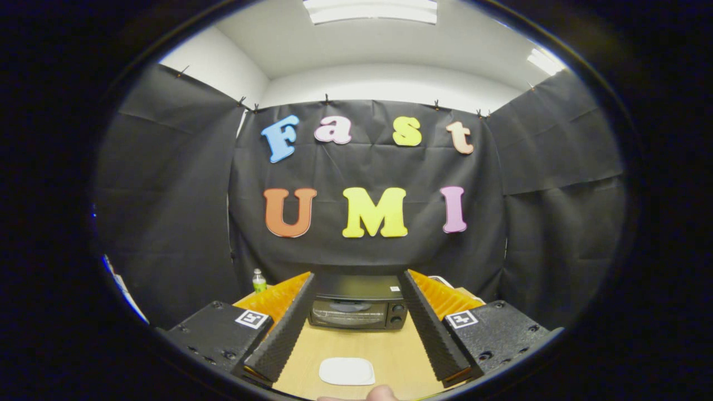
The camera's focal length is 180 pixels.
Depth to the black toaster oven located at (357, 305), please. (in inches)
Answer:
18.3 in
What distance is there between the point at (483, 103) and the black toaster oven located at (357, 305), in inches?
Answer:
96.9 in
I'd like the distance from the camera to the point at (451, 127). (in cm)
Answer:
105.8 cm
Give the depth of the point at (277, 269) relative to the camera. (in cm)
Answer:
84.8 cm
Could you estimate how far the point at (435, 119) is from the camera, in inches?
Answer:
42.8 in
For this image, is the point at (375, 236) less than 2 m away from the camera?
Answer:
yep
